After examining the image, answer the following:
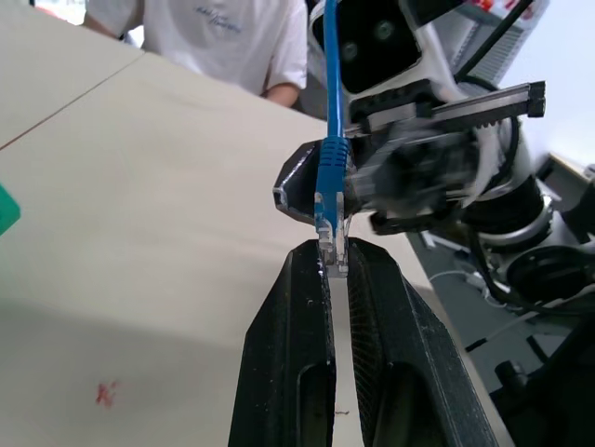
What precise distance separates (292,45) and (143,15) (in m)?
0.381

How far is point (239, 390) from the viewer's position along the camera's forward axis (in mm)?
61

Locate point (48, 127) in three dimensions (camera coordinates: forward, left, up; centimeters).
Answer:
(31.8, 21.8, 8.6)

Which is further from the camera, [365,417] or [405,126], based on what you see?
[405,126]

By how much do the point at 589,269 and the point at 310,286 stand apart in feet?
0.937

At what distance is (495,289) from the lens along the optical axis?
0.296 m

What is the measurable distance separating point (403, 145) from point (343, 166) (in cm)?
4.5

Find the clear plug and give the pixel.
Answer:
[331,245]

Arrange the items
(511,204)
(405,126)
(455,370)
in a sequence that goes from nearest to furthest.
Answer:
(455,370) < (405,126) < (511,204)

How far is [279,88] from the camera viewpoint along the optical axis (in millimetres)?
933

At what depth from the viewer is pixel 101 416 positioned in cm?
16.2

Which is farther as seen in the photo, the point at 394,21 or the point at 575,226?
the point at 575,226

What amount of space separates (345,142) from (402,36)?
0.077 meters

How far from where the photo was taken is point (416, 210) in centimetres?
13.6

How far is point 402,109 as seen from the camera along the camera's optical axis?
159 mm

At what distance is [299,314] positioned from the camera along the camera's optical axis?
67 millimetres

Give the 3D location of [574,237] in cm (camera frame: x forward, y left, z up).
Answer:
(27.7, -21.2, -0.9)

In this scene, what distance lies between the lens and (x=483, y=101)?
13.0cm
